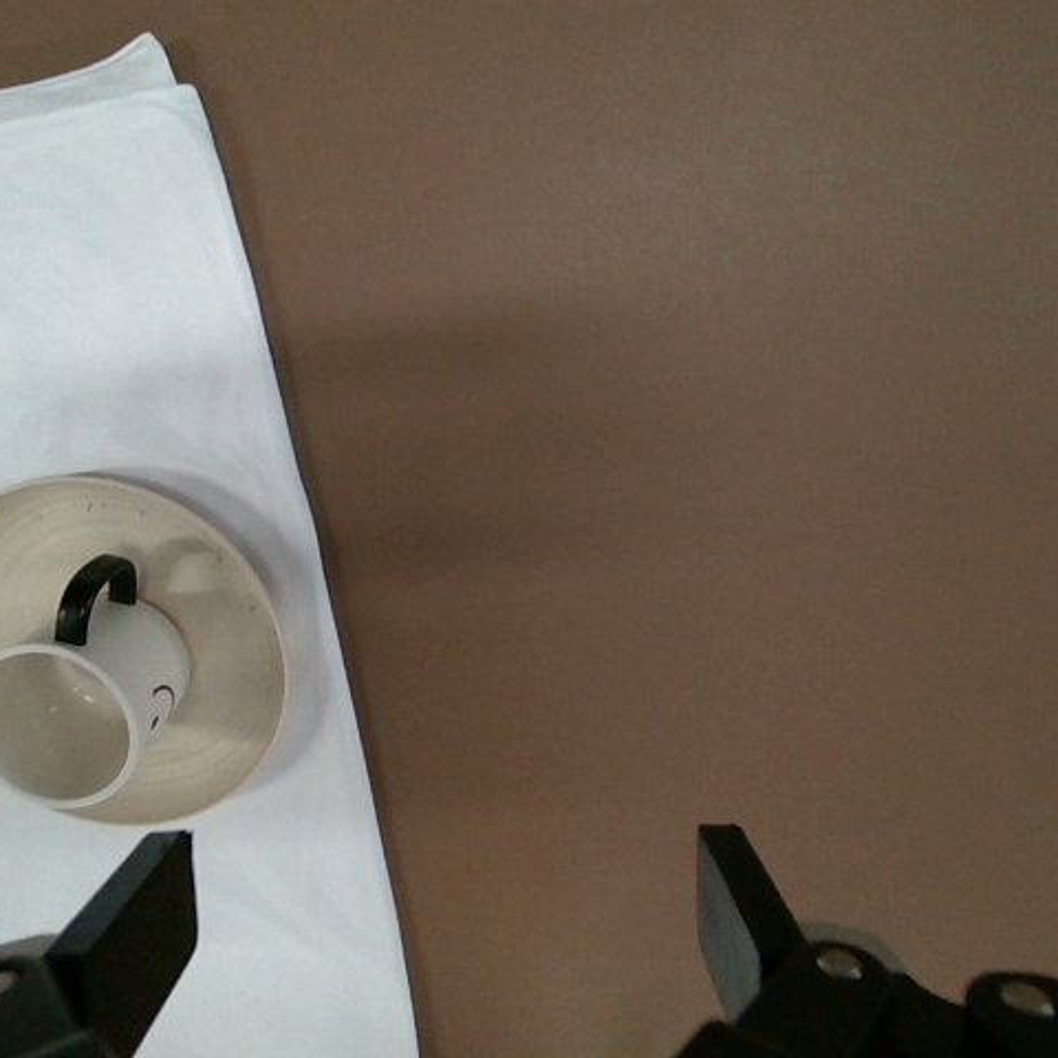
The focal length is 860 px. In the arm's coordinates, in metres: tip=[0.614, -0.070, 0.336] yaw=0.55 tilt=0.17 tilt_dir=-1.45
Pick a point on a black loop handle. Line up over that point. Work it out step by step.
Black loop handle: pixel (113, 571)
Where the gripper would land: (521, 474)
Gap right in the image ≈ -0.221 m
Gap up in the image ≈ -0.044 m
Image right, in the arm's axes = (cos(yaw), sin(yaw)) = (cos(0.55), sin(0.55)) = (0.853, 0.523)
Image up, in the arm's axes = (-sin(yaw), cos(yaw)) = (-0.523, 0.853)
Move = gap right × image right + gap up × image up = -0.221 × (0.853, 0.523) + (-0.044) × (-0.523, 0.853) = (-0.166, -0.153) m
New position = tip + move = (0.614, -0.070) + (-0.166, -0.153) = (0.448, -0.223) m
Distance to move = √((-0.166)² + (-0.153)²) = 0.226 m
Lined up before moving (within 0.02 m)? 0.226 ≥ 0.02, so no
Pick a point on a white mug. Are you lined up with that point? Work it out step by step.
White mug: pixel (60, 715)
Where the gripper would land: (521, 474)
Gap right in the image ≈ -0.282 m
Gap up in the image ≈ -0.145 m
Image right, in the arm's axes = (cos(yaw), sin(yaw)) = (cos(0.55), sin(0.55)) = (0.853, 0.523)
Image up, in the arm's axes = (-sin(yaw), cos(yaw)) = (-0.523, 0.853)
Move = gap right × image right + gap up × image up = -0.282 × (0.853, 0.523) + (-0.145) × (-0.523, 0.853) = (-0.165, -0.271) m
New position = tip + move = (0.614, -0.070) + (-0.165, -0.271) = (0.449, -0.341) m
Distance to move = √((-0.165)² + (-0.271)²) = 0.317 m
Lined up (within 0.02 m)? 0.317 ≥ 0.02, so no
